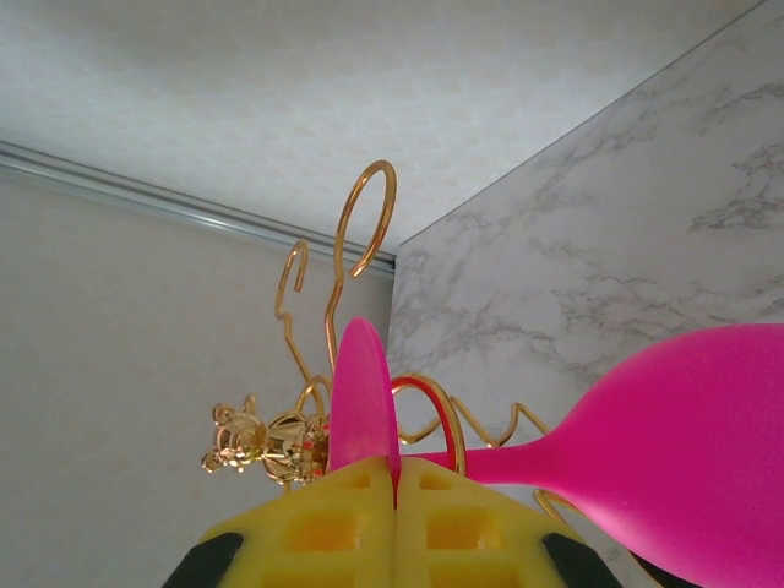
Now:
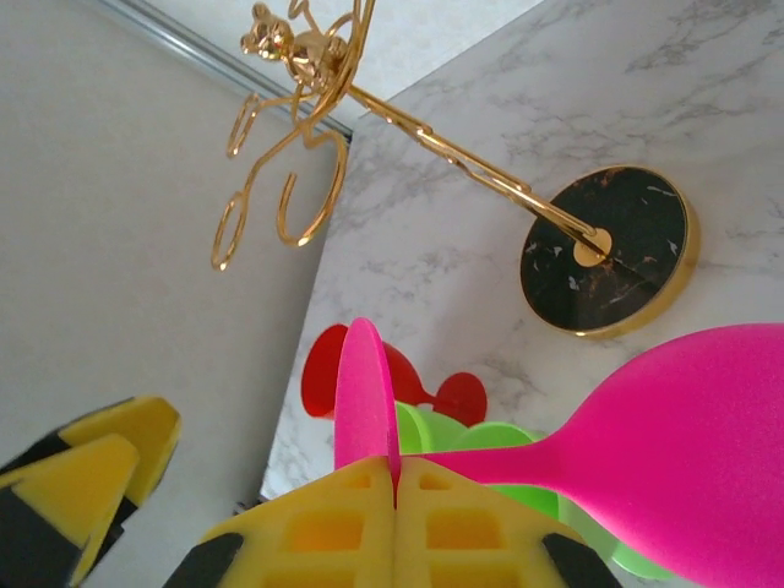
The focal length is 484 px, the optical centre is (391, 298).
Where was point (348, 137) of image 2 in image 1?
[391, 264]
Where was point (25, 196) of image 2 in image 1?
[87, 410]
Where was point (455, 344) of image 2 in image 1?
hidden
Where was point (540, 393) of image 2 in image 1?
out of view
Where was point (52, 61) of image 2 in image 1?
[100, 272]
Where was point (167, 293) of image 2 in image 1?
[231, 473]
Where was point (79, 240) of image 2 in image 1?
[140, 441]
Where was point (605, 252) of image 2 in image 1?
hidden
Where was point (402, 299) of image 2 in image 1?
hidden
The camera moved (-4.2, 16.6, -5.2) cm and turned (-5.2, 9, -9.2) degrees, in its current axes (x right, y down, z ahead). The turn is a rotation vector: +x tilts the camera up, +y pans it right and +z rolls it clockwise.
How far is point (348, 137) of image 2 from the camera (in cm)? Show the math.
Match in image 1: (391, 264)
Lens distortion: small
Without the rotation = (391, 264) rotated by (5.2, -9, 9.2) degrees = (323, 213)
Disparity in y = 213 - 137 = 76 px
Pixels from centre = 213 - 298 = -85 px
Depth = (focal length * move down - pixels from centre * move ahead) / disparity = (484 * 16.6 - (-85) * (-5.2)) / 76 = (8034.4 - 442) / 76 = 7592.4 / 76 = 99.9 cm
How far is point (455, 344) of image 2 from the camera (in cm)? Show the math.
Match in image 1: hidden, so can't triangulate
Estimated depth ~ 54.0 cm
